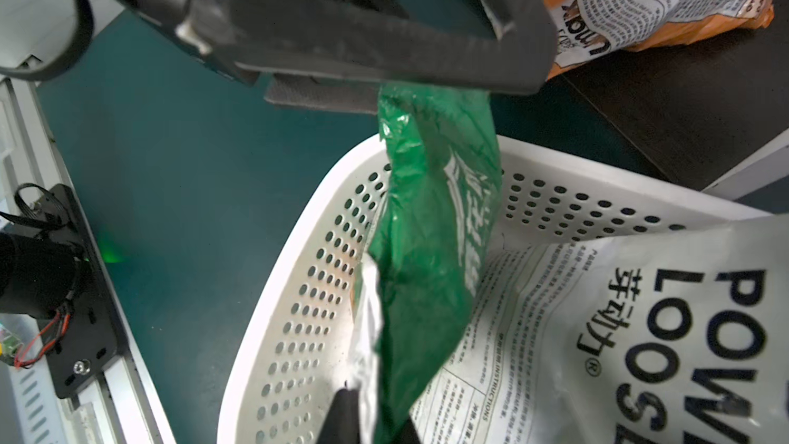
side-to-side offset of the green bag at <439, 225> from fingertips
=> Around 2.4 cm right.
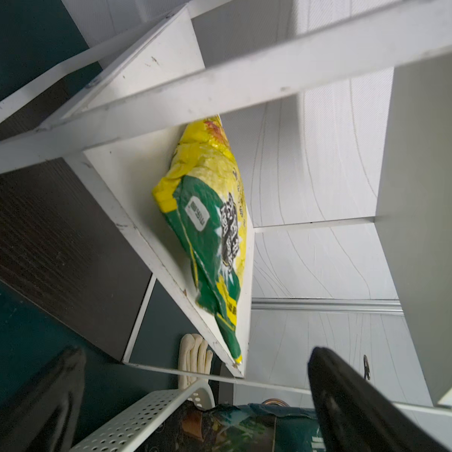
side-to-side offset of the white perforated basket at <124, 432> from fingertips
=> Around 7.4 cm left.
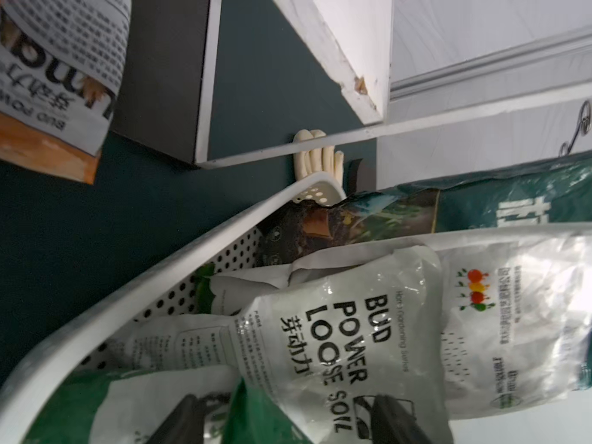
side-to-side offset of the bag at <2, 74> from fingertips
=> Around 10.7 cm left.
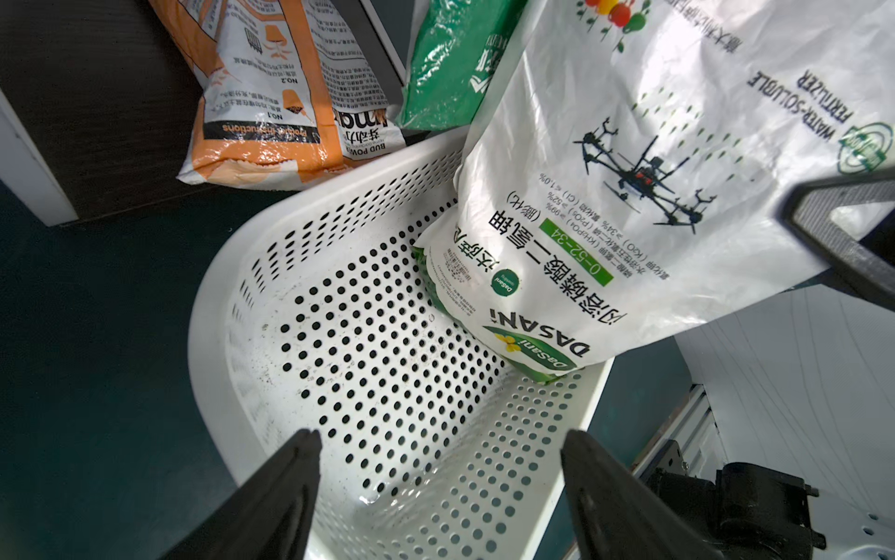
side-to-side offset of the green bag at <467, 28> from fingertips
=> Around 1.3 cm right.
